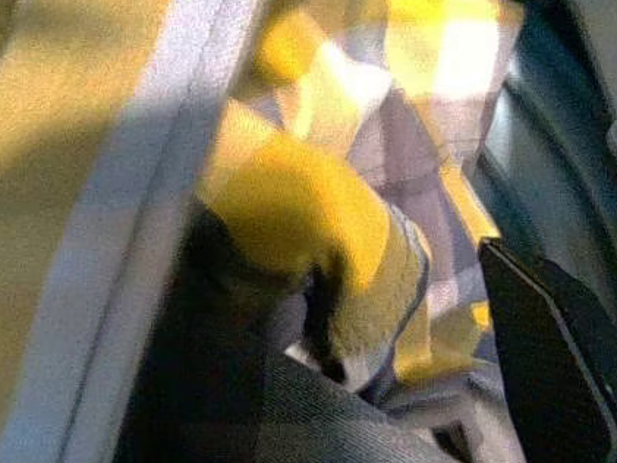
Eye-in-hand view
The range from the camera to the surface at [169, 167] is 6.9cm.
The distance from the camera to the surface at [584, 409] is 7.9cm.
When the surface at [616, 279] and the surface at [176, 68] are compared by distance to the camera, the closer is the surface at [176, 68].
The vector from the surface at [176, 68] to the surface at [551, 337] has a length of 6.3cm.
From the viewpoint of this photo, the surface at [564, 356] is 8.3cm away.
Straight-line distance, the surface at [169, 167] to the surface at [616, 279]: 31.7cm.
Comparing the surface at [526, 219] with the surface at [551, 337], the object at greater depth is the surface at [526, 219].
